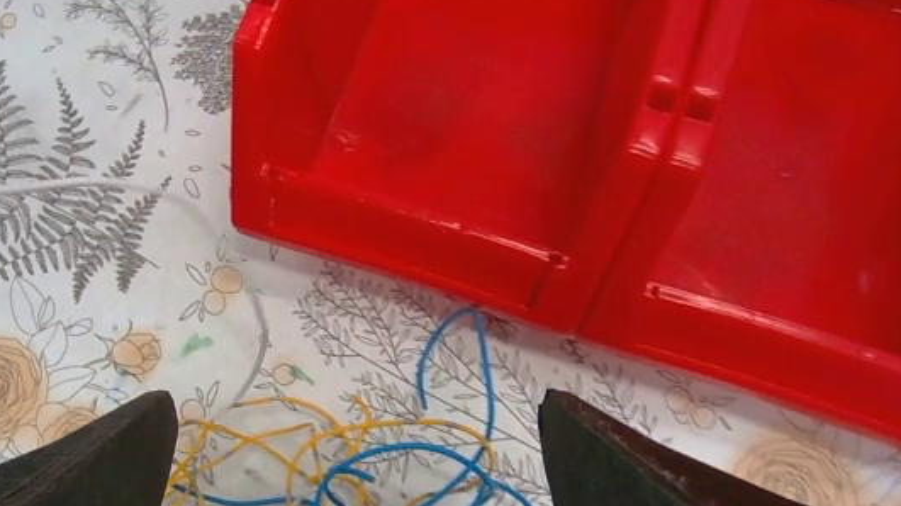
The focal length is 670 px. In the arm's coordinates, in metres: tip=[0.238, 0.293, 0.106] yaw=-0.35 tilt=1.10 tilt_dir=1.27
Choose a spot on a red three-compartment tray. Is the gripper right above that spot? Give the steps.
Red three-compartment tray: pixel (469, 44)
Going straight down, the gripper lands at: (383, 434)
Error right in the image ≈ 0.035 m
Error up in the image ≈ 0.151 m
Image right, in the arm's axes = (cos(yaw), sin(yaw)) = (cos(-0.35), sin(-0.35)) = (0.939, -0.343)
Image up, in the arm's axes = (-sin(yaw), cos(yaw)) = (0.343, 0.939)
Move = error right × image right + error up × image up = 0.035 × (0.939, -0.343) + 0.151 × (0.343, 0.939) = (0.085, 0.130) m
New position = tip + move = (0.238, 0.293) + (0.085, 0.130) = (0.323, 0.423) m
Distance to move = √(0.085² + 0.130²) = 0.155 m
Lined up (within 0.02 m)? 0.155 ≥ 0.02, so no
